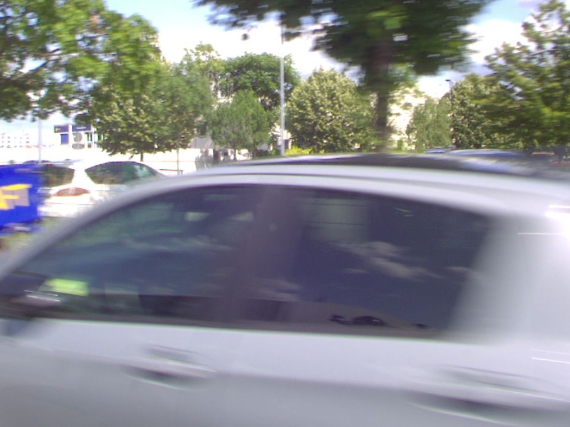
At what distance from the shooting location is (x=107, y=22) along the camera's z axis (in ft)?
44.3

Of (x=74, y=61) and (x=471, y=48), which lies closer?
(x=471, y=48)

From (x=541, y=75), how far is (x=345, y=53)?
1600cm

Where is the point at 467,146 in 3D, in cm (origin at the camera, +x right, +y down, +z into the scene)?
(1547, -562, 5566)

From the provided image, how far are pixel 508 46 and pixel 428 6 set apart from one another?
1483 cm

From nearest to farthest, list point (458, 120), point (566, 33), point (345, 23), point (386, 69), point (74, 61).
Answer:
point (345, 23), point (386, 69), point (74, 61), point (566, 33), point (458, 120)

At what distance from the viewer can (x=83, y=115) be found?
50.3ft

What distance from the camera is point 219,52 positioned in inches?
2174

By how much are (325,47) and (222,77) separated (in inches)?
2039

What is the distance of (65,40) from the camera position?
10492 millimetres

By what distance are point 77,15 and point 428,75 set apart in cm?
603

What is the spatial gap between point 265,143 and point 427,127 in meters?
13.8

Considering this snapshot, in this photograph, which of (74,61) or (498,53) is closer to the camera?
(74,61)

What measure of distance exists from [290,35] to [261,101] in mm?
50161

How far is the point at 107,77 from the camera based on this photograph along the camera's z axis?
1246 cm

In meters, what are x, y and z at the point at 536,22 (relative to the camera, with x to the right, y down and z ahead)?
(8.64, -6.38, 22.32)

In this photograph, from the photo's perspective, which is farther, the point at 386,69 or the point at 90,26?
the point at 90,26

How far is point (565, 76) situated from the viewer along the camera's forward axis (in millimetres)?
21548

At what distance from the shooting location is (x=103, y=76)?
44.8 feet

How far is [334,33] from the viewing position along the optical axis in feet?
26.9

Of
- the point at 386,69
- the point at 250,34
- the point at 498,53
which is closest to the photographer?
the point at 386,69

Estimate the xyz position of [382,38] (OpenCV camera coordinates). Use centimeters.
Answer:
(122, -212, 796)

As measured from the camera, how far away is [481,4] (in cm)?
850
